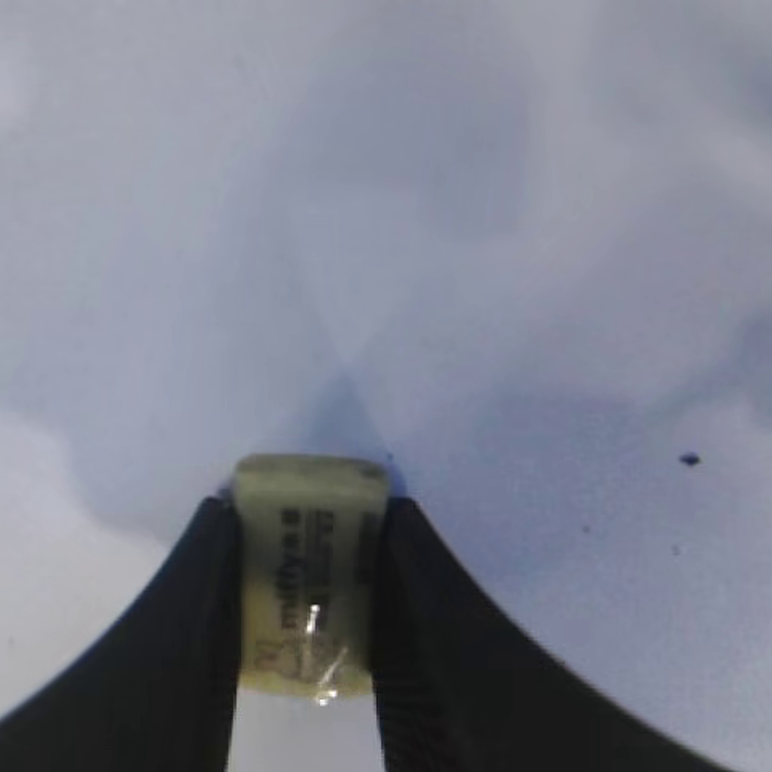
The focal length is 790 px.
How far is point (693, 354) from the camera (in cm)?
10.4
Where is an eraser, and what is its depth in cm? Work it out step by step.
Pixel: (304, 597)
Edges: (291, 695), (314, 455)
Size in the image = sqrt((314 - 291)**2 + (695 - 455)**2) = 241 px
Physical size ~ 3.4 cm
Depth = focal length * physical size / size in the image = 790 * 3.4 / 241 = 11.1 cm
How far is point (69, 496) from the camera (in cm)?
11.8
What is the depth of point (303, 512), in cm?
10.5
